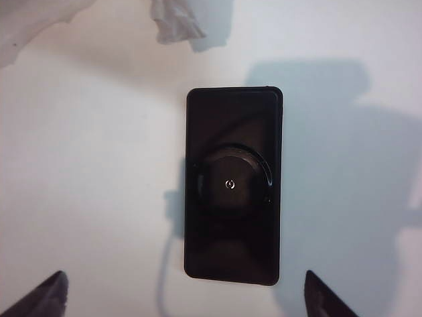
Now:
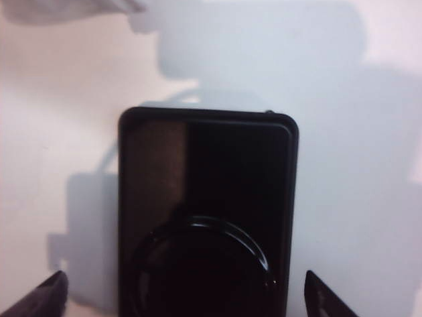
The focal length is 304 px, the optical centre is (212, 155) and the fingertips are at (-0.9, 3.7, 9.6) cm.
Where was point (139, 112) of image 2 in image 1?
[197, 90]
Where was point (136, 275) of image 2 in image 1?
[195, 177]
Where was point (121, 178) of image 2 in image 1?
[188, 124]
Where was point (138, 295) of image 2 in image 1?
[197, 188]
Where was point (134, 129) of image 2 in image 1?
[196, 99]
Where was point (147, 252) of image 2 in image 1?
[202, 164]
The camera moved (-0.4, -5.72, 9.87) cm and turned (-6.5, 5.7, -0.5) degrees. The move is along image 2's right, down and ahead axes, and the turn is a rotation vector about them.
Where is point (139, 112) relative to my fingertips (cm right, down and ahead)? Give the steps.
In image 1: (197, 90)
Lens distortion: small
With the camera's turn undone = (197, 90) rotated by (6.5, -5.7, 0.5) degrees = (166, 52)
Disparity in y = 52 - 112 = -60 px
Pixels from centre = 52 - 155 = -103 px
Depth = (focal length × move down - pixels from centre × move ahead) / disparity = (304 × (-5.72) - (-103) × 9.87) / (-60) = (-1738.88 - (-1016.61)) / (-60) = -722.27 / (-60) = 12.0 cm
Right of the camera = (x - centre x) × depth / focal length = (139 - 212) × 12.0 / 304 = -2.9 cm
Down from the camera = (y - centre y) × depth / focal length = (112 - 155) × 12.0 / 304 = -1.7 cm
From the fingertips = (right, down, depth) - fingertips = (-2.9, -1.7, 12.0) - (-0.9, 3.7, 9.6) = (-2.0, -5.4, 2.4) cm
Between the fingers? no
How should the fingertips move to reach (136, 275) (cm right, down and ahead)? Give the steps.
In image 1: (195, 177)
Lens distortion: small
With the camera's turn undone = (195, 177) rotated by (6.5, -5.7, 0.5) degrees = (164, 142)
Disparity in y = 142 - 275 = -133 px
Pixels from centre = 142 - 155 = -13 px
Depth = (focal length × move down - pixels from centre × move ahead) / disparity = (304 × (-5.72) - (-13) × 9.87) / (-133) = (-1738.88 - (-128.31)) / (-133) = -1610.57 / (-133) = 12.1 cm
Right of the camera = (x - centre x) × depth / focal length = (136 - 212) × 12.1 / 304 = -3.0 cm
Down from the camera = (y - centre y) × depth / focal length = (275 - 155) × 12.1 / 304 = 4.8 cm
From the fingertips = (right, down, depth) - fingertips = (-3.0, 4.8, 12.1) - (-0.9, 3.7, 9.6) = (-2.1, 1.1, 2.5) cm
Between the fingers? no
